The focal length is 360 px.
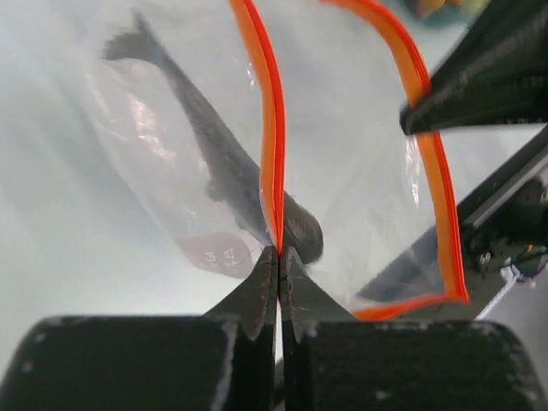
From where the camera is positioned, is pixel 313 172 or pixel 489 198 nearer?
pixel 313 172

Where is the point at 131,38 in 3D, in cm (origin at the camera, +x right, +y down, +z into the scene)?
(-14.7, -17.4, 37.7)

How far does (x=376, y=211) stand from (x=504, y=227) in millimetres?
228

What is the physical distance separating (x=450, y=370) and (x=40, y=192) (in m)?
0.382

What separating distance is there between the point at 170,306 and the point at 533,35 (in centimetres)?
35.9

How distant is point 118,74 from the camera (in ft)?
1.217

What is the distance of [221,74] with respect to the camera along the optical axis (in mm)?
406

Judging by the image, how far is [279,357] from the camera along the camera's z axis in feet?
0.213

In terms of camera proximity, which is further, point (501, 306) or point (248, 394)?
point (501, 306)

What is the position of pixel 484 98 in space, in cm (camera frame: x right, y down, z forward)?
(10.3, -5.2, 17.3)

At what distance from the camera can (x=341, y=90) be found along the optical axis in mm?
459

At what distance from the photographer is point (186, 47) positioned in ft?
1.309

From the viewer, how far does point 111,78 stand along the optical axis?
0.368 m

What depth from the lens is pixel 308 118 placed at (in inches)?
17.31

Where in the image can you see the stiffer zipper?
[273,126]

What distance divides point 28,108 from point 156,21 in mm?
155

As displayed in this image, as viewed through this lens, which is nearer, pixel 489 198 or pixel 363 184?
pixel 363 184

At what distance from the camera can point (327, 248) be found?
44.3cm
